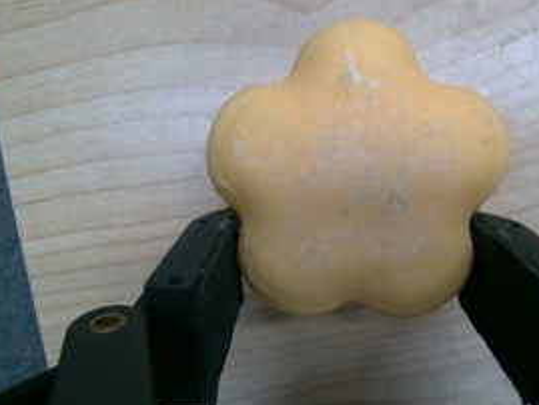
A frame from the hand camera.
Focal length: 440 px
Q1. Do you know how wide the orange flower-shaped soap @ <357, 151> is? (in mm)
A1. 54 mm

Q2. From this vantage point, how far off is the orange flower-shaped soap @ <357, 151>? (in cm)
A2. 7.6 cm

